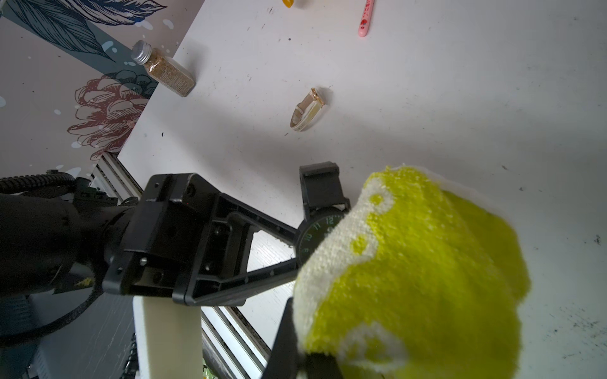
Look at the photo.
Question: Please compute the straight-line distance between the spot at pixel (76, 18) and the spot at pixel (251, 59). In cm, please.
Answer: 39.3 centimeters

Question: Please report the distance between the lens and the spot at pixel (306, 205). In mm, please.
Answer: 116 millimeters

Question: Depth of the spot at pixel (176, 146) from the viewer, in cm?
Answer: 50.4 centimeters

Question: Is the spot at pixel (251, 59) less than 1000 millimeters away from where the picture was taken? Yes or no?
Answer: yes

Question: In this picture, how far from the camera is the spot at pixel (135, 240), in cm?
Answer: 11.3 centimeters

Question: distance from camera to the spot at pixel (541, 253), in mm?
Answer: 242 millimeters

